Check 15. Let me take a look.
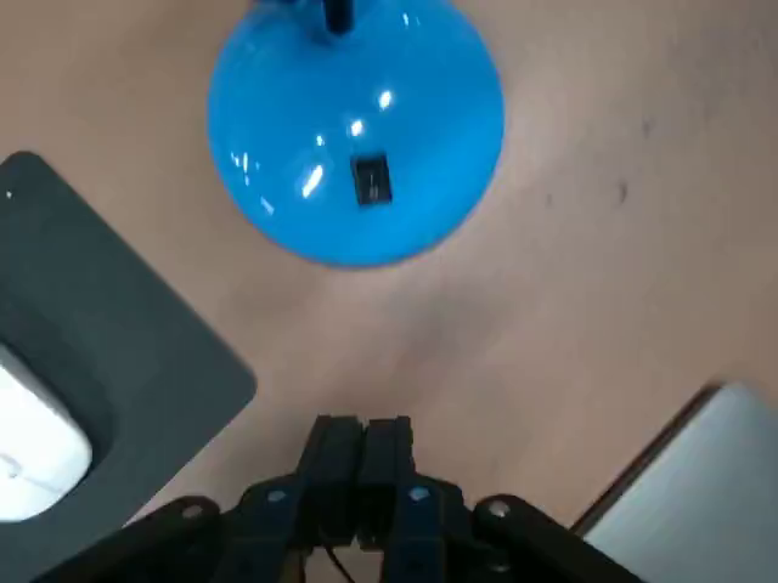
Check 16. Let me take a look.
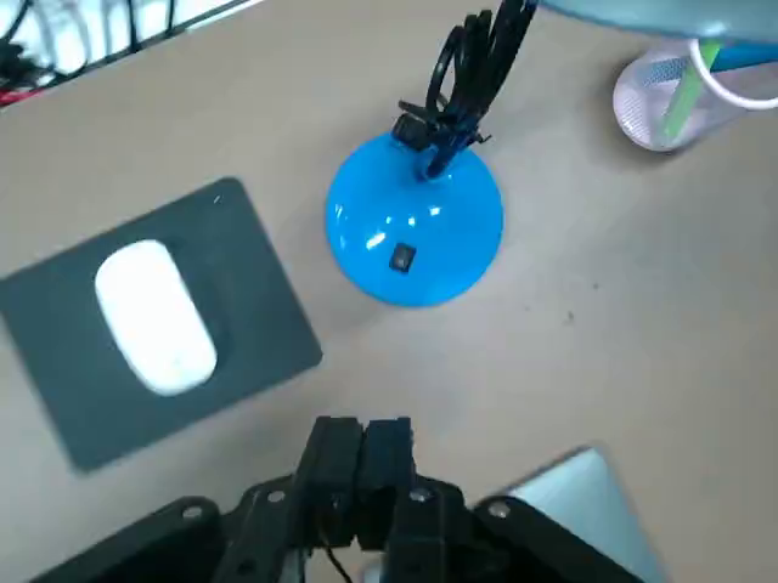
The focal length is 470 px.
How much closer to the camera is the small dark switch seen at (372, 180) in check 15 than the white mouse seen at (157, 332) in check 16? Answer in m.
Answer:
0.124 m
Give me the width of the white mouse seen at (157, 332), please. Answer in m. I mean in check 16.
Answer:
0.059 m
